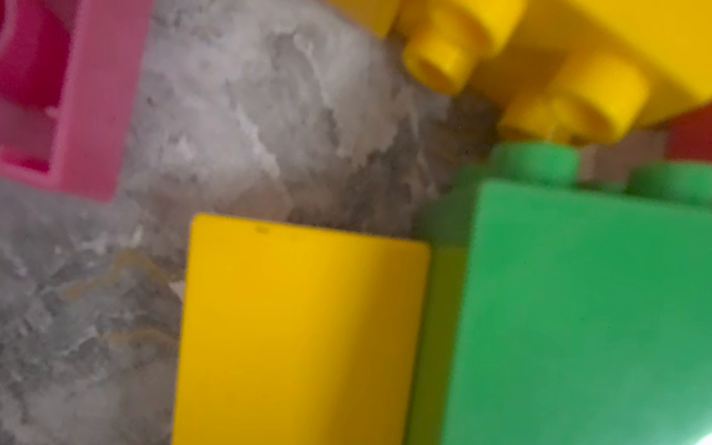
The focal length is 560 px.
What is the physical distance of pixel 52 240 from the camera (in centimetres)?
8.5

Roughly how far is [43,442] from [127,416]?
1.5 centimetres

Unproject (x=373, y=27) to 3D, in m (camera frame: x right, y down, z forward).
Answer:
(0.002, -0.024, 0.085)

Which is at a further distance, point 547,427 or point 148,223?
point 148,223

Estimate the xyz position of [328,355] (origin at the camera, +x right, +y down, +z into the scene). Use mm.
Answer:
(-4, 17, 73)

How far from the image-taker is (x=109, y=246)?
0.282 ft

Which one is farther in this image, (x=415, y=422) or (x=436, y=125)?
(x=436, y=125)

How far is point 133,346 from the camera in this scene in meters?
0.086

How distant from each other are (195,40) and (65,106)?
0.028 m

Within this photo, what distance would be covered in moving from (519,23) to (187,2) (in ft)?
0.159

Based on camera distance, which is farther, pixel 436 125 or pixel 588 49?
pixel 436 125

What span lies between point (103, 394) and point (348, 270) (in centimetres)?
4.6

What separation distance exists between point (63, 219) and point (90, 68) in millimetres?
28

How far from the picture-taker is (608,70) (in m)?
0.065

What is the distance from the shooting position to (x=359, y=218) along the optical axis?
9.0 cm

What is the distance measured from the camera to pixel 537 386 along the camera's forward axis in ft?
0.198

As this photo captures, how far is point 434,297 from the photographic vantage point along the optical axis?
0.233 feet

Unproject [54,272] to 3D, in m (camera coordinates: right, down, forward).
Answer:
(-0.048, 0.008, 0.085)

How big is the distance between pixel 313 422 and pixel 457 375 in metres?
0.023

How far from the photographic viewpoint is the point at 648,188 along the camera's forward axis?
6.7 centimetres

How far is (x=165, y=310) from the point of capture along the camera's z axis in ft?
0.283
